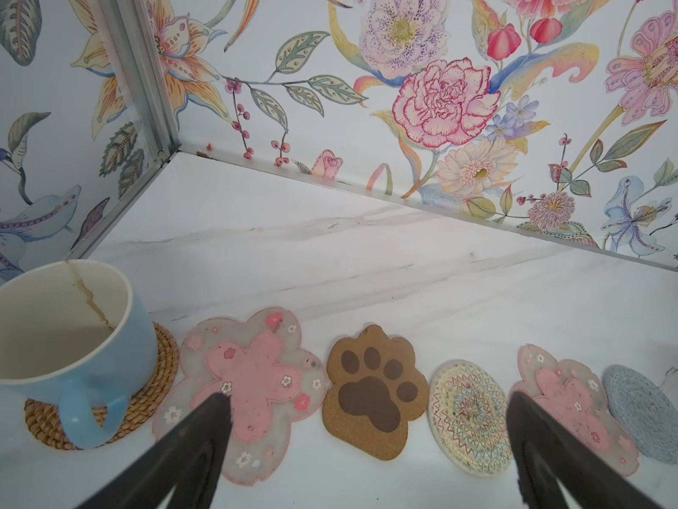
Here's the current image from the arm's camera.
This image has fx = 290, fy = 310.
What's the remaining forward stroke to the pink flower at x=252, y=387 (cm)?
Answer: 13.7 cm forward.
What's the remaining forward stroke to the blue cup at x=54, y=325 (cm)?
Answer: 11.7 cm forward.
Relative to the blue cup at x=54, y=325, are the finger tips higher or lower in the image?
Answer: In the image, the finger tips appear lower than the blue cup at x=54, y=325.
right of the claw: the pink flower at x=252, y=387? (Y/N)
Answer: N
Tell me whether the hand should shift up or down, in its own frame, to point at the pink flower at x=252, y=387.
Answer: For pointing at the pink flower at x=252, y=387, the required vertical shift in the gripper's frame is down.
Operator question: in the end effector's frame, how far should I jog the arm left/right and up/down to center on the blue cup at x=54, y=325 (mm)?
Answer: To center the blue cup at x=54, y=325 on the tool axis, the gripper moves 247 mm left and 65 mm down.
